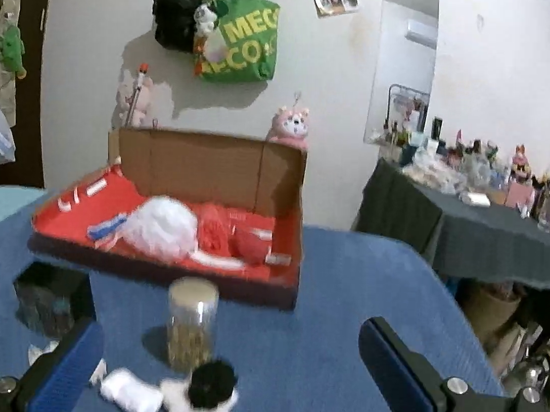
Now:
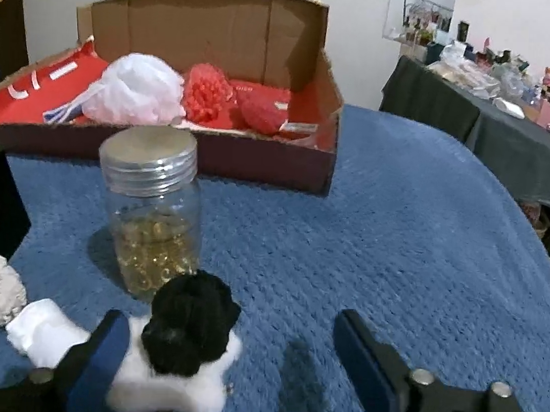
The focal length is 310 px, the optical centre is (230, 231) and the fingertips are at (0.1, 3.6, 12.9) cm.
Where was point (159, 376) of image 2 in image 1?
[195, 409]
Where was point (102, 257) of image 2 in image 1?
[151, 346]
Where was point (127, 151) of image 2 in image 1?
[182, 294]
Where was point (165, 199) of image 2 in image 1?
[201, 322]
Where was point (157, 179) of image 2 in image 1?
[198, 312]
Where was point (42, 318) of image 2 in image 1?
[125, 379]
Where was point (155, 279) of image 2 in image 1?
[190, 361]
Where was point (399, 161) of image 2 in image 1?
[352, 279]
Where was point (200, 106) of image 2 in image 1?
[208, 240]
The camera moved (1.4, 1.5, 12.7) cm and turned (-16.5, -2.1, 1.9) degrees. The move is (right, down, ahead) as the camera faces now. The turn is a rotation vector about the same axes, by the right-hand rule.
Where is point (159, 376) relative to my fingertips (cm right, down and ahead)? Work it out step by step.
Match in image 1: (195, 409)
Lens distortion: too large to triangulate
Depth by eye ≈ 11.0 cm
Right of the camera ≈ -2.8 cm
Down from the camera ≈ 5.7 cm
Offset = (right, down, depth) - fingertips = (-2.8, 5.7, 11.0) - (0.1, 3.6, 12.9) = (-2.9, 2.1, -1.9) cm
Between the fingers? maybe
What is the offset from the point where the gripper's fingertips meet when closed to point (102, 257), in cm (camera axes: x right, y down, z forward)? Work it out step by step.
Match in image 1: (151, 346)
Lens distortion: small
Corrected for the turn = (151, 346) rotated by (16.5, 2.1, -1.9) degrees = (170, 254)
Parallax in x = 170 - 102 = 68 px
Pixels from centre = 170 - 230 = -60 px
Depth = (focal length * move right - pixels from centre * move ahead) / parallax = (310 * 1.4 - (-60) * 12.7) / 68 = (434 - (-762)) / 68 = 1196 / 68 = 17.6 cm
Right of the camera ≈ -7.7 cm
Down from the camera ≈ 1.6 cm
Offset = (right, down, depth) - fingertips = (-7.7, 1.6, 17.6) - (0.1, 3.6, 12.9) = (-7.8, -2.0, 4.7) cm
Between the fingers? no
